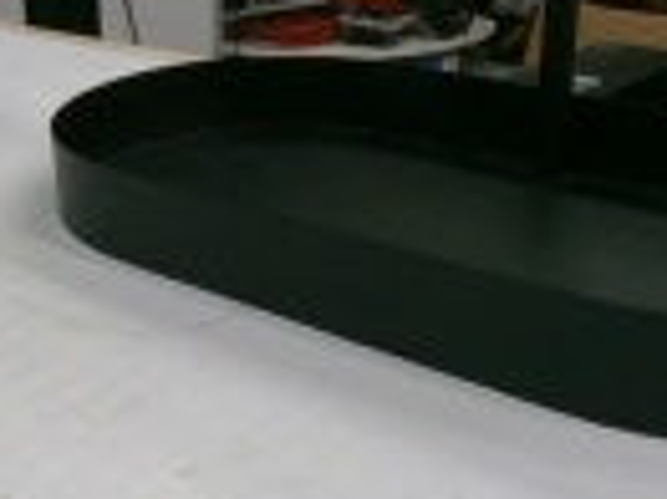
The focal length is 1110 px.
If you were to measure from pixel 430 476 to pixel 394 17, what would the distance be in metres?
3.080

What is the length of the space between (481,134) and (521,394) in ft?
0.572

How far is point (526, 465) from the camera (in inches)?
9.36

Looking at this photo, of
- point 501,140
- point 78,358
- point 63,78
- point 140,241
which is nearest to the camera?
point 78,358

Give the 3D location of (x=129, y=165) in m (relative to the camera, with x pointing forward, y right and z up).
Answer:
(0.416, -0.078, 0.032)

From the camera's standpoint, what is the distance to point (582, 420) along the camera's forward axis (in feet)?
0.837

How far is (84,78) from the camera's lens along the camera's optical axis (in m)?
0.544

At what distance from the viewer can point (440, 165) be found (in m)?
0.419

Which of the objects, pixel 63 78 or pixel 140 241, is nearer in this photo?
pixel 140 241

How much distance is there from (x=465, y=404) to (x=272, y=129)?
0.708 ft

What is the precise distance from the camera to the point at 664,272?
0.331 metres

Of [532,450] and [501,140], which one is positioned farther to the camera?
[501,140]

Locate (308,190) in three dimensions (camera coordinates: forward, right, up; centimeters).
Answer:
(39.3, -1.0, 2.1)

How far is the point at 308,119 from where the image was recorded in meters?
0.452

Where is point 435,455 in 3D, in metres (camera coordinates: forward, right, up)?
(0.241, 0.022, -0.045)

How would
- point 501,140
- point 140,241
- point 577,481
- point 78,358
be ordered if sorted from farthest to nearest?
1. point 501,140
2. point 140,241
3. point 78,358
4. point 577,481

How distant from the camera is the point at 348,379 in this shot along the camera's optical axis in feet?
0.891

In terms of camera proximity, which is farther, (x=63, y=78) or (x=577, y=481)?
(x=63, y=78)

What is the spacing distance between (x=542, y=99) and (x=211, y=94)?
134 millimetres

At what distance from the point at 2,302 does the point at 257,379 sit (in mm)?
85

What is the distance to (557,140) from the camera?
15.53 inches

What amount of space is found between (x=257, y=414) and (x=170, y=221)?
0.082 meters

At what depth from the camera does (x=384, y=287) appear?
277 mm
